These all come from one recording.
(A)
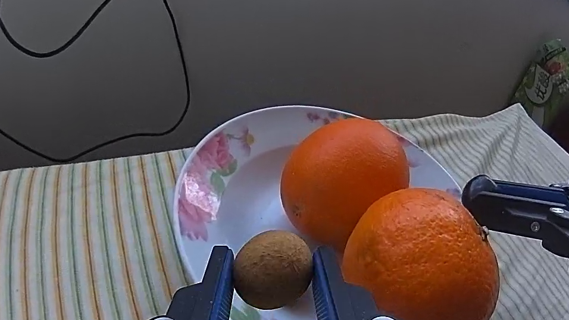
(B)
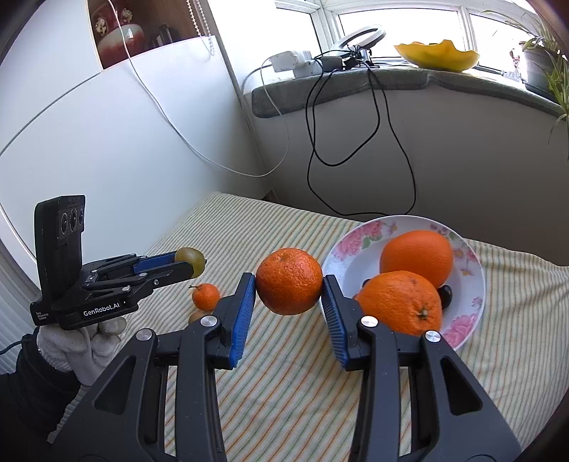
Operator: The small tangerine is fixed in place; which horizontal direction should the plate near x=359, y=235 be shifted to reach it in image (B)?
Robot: left
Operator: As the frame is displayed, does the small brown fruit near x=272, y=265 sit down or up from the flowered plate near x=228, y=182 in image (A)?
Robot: down
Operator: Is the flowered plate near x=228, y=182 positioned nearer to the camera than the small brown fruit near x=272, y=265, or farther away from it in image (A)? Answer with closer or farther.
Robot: farther
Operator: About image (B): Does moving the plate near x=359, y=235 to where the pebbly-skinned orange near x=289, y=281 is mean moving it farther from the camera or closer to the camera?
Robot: closer
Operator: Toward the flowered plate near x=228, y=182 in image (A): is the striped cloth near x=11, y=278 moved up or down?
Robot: up
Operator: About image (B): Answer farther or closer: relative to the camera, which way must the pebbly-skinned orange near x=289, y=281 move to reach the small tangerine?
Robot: farther
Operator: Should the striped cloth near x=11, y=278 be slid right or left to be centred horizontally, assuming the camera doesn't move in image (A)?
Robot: right
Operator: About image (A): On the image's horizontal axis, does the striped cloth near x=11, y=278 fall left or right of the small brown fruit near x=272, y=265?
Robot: left
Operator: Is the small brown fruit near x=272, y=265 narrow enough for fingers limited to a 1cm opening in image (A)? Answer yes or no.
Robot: no
